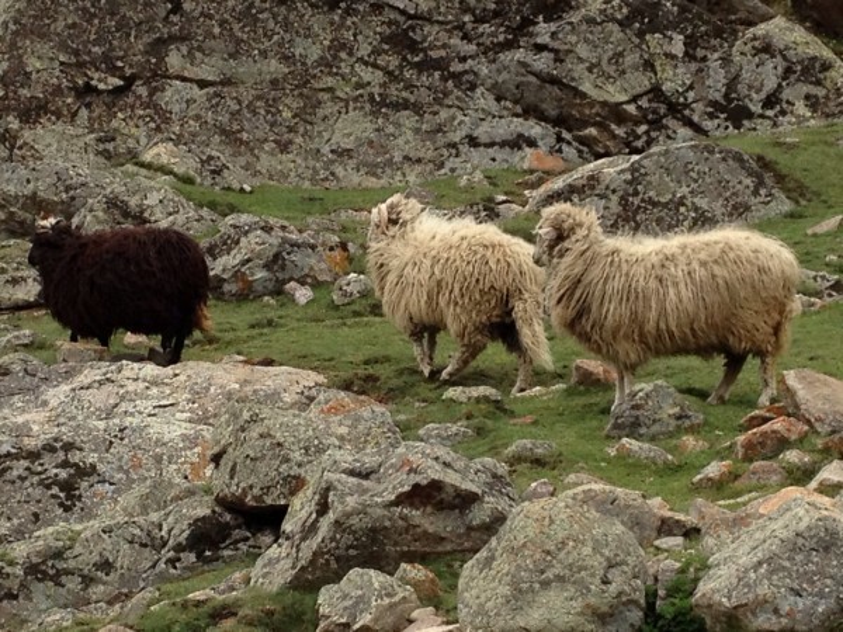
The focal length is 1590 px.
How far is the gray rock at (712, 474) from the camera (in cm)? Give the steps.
Endpoints: (691, 480), (734, 474)
Actual size ≈ 38.6 cm
Size in pixels = √((734 - 691)² + (480 - 474)²) = 43 px
Depth = focal length · actual size / size in pixels = 1590 · 38.6 / 43 = 1427.3 cm
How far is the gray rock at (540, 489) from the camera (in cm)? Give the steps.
Endpoints: (522, 494), (555, 488)
Actual size ≈ 29.5 cm
Size in pixels = √((555 - 522)² + (494 - 488)²) = 34 px
Depth = focal length · actual size / size in pixels = 1590 · 29.5 / 34 = 1379.6 cm
